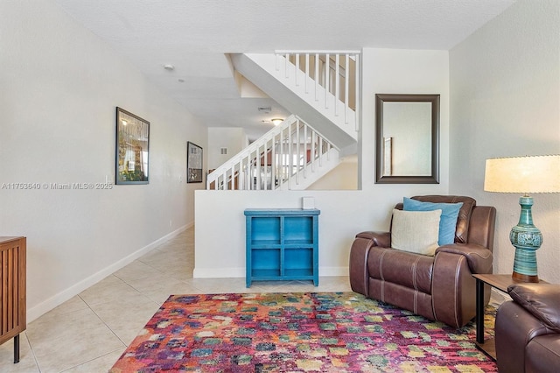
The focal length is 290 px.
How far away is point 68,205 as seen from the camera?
263 centimetres

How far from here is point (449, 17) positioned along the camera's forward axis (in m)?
2.62

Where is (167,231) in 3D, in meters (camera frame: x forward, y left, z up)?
(5.14, 2.01, -0.81)

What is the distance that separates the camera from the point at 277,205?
329cm

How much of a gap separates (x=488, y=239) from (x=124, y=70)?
4195 millimetres

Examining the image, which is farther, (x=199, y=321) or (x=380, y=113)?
(x=380, y=113)

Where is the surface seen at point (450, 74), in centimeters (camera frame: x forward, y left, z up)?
(330, -196, 128)

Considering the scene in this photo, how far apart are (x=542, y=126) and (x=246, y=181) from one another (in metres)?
2.90

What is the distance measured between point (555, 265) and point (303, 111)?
9.41 ft

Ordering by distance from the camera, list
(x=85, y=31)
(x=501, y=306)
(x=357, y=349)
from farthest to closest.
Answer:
(x=85, y=31)
(x=357, y=349)
(x=501, y=306)

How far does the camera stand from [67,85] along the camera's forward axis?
2580mm

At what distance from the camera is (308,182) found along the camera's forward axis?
392 cm

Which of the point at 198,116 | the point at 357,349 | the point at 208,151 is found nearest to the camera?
the point at 357,349

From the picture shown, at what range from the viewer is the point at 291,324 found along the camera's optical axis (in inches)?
83.6

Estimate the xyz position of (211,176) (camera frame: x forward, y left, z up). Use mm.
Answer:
(3430, 820, 120)

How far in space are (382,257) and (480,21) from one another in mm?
2371

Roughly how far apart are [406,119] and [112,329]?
3.41 m

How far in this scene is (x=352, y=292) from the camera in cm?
276

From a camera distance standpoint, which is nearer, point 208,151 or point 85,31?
point 85,31

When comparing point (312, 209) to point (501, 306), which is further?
point (312, 209)

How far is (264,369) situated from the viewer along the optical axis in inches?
63.9

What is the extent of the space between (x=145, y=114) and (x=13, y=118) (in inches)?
85.2

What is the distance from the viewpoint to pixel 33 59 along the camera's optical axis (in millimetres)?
2221
